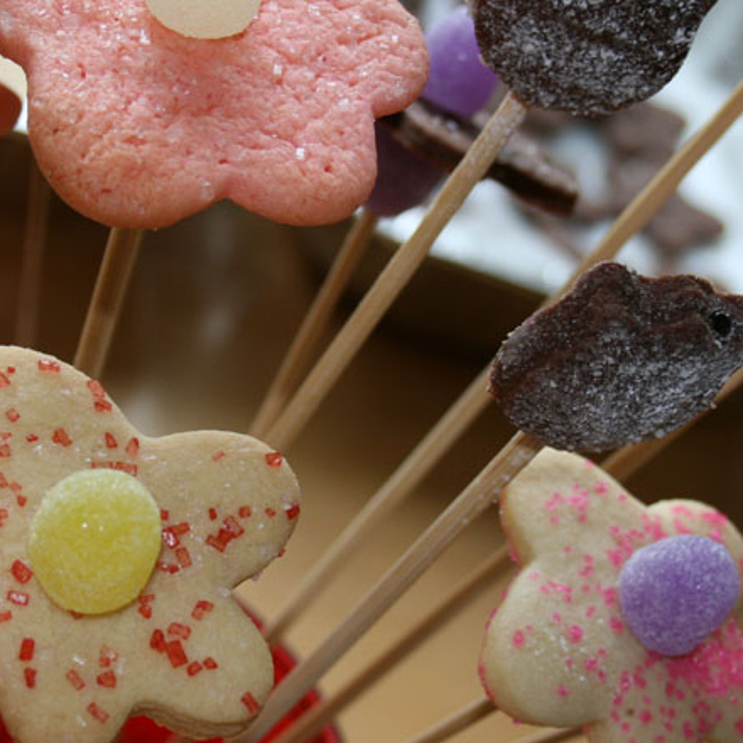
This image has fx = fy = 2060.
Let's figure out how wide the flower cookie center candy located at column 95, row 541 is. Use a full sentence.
The flower cookie center candy located at column 95, row 541 is approximately 1.9 cm in width.
